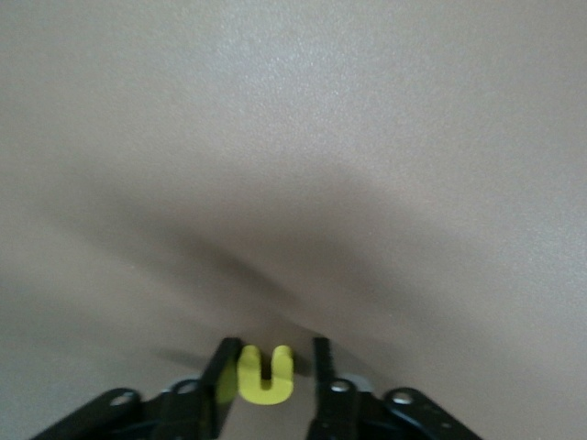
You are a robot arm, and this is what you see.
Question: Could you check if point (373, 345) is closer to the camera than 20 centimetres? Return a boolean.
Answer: True

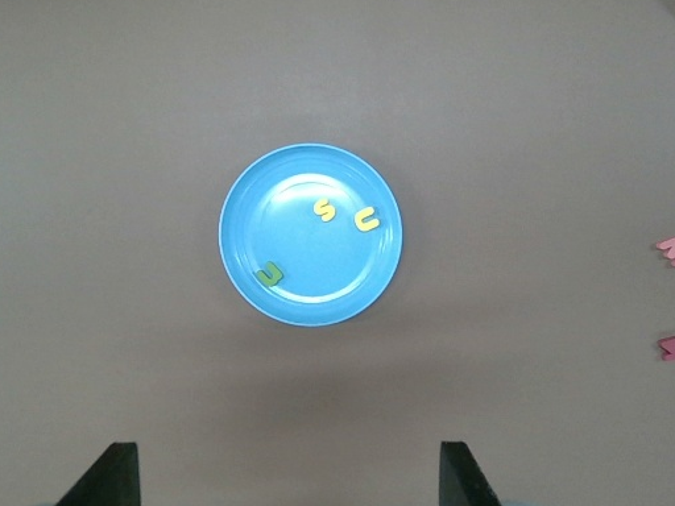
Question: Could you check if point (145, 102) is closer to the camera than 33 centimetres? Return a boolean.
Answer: False

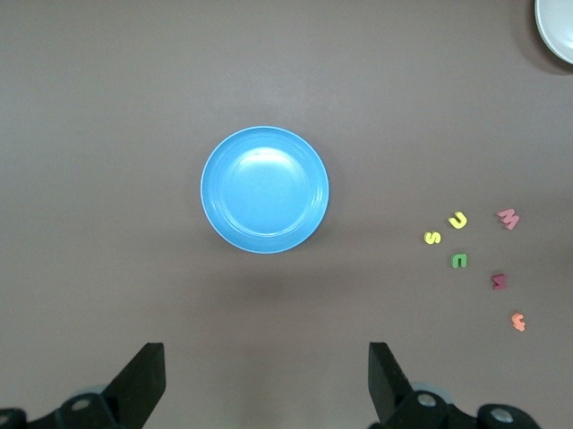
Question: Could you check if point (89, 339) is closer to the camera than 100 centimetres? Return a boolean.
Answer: True

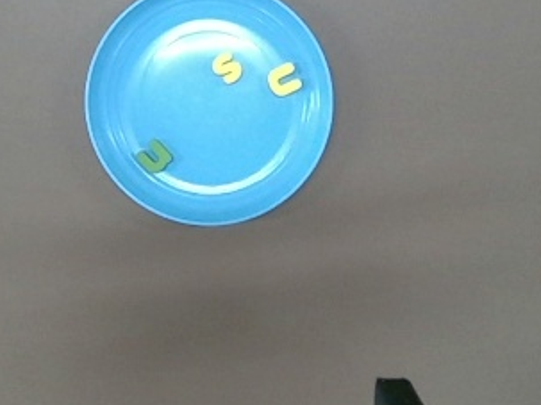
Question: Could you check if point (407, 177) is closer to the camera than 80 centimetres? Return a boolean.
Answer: True

